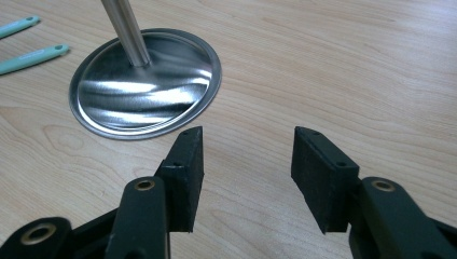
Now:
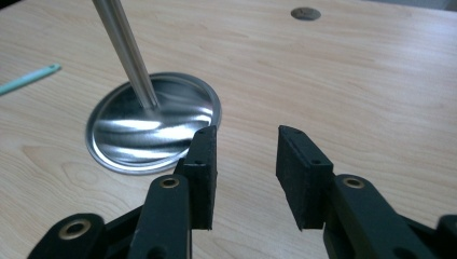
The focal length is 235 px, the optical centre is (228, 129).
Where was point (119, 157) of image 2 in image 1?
[106, 120]
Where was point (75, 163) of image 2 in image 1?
[58, 126]
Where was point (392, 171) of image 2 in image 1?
[410, 142]
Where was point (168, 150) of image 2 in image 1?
[162, 114]
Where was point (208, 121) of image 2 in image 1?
[206, 85]
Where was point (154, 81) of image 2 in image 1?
[146, 38]
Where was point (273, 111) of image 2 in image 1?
[279, 74]
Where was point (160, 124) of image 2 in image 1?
[152, 87]
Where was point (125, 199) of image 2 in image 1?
[114, 166]
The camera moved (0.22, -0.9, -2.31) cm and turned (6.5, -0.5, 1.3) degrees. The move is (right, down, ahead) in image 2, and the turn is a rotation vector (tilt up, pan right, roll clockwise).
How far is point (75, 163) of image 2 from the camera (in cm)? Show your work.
Match in image 1: (58, 126)
Lens distortion: small
Corrected for the turn = (58, 126) rotated by (-6.5, 0.5, -1.3) degrees = (60, 157)
Shift in x = 60 - 75 = -15 px
Pixels from centre = 60 - 228 = -168 px
Depth = (focal length · move right - pixels from centre · move ahead) / shift = (235 · 0.22 - (-168) · (-2.31)) / (-15) = (51.7 - 388.08) / (-15) = -336.38 / (-15) = 22.4 cm
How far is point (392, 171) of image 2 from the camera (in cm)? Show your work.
Match in image 1: (410, 142)
Lens distortion: small
Corrected for the turn = (410, 142) rotated by (-6.5, 0.5, -1.3) degrees = (416, 165)
Shift in x = 416 - 392 = 24 px
Pixels from centre = 416 - 228 = 188 px
Depth = (focal length · move right - pixels from centre · move ahead) / shift = (235 · 0.22 - 188 · (-2.31)) / 24 = (51.7 - (-434.28)) / 24 = 485.98 / 24 = 20.2 cm
